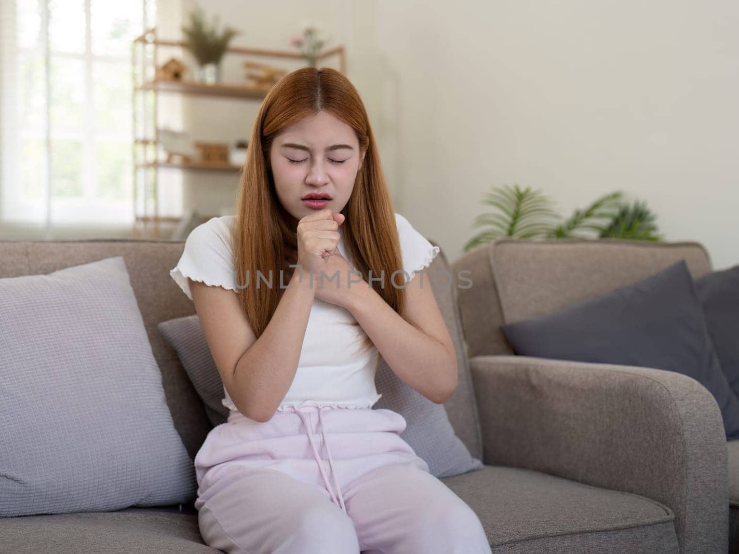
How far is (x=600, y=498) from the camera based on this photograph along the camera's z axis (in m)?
1.43

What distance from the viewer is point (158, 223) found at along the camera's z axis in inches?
200

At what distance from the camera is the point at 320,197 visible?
136cm

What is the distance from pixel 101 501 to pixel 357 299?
20.4 inches

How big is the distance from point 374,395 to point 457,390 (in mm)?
412

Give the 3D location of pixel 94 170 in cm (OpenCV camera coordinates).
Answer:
(-171, -66, 507)

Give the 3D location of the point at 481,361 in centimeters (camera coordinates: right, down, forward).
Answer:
(26, 19, 189)

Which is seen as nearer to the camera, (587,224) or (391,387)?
(391,387)

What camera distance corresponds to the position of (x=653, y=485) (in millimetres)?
1445

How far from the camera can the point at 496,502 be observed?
1368 mm

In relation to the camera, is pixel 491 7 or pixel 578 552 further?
pixel 491 7

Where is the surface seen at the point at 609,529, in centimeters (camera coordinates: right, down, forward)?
(38, 41, 132)

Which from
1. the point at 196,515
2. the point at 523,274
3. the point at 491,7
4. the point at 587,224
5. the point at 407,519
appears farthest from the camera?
the point at 491,7

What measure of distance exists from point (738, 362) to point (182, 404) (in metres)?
1.34

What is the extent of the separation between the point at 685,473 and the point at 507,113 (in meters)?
2.53

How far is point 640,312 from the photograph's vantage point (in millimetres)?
1964

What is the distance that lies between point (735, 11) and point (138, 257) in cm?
195

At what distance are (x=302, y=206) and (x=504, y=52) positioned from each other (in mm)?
2602

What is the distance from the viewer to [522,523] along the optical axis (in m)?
1.27

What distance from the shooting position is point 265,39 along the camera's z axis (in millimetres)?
5349

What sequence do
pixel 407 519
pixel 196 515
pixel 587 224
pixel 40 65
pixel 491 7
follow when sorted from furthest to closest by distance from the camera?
pixel 40 65, pixel 491 7, pixel 587 224, pixel 196 515, pixel 407 519

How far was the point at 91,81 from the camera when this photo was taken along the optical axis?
5.06 metres
